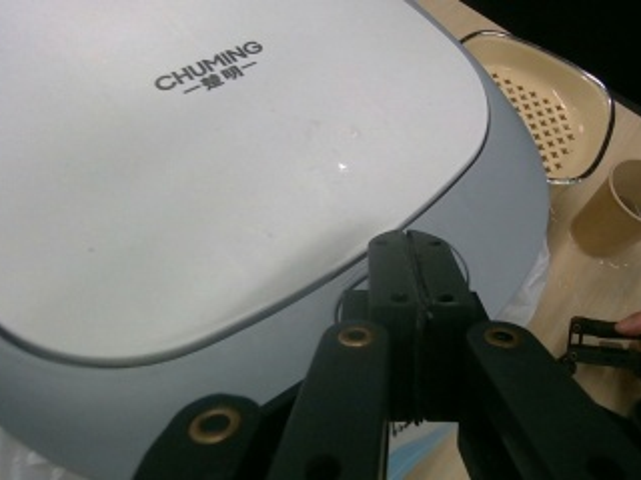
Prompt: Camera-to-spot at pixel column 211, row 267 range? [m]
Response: The distance from the camera to the spot at pixel column 211, row 267 is 0.103 meters.

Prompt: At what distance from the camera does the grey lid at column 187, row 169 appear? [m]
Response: The estimated depth of the grey lid at column 187, row 169 from the camera is 0.117 meters.

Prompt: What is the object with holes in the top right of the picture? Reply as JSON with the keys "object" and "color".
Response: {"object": "basket", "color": "tan"}

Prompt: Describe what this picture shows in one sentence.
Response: A black gripper reaches toward a large white and grey lidded container on a light wooden table, with a tan basket, a brown cup and part of a hand near a black device on the right.

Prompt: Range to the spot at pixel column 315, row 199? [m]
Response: The range from the camera to the spot at pixel column 315, row 199 is 0.129 meters.

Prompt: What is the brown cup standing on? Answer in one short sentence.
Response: The brown cup is on the light wooden table.

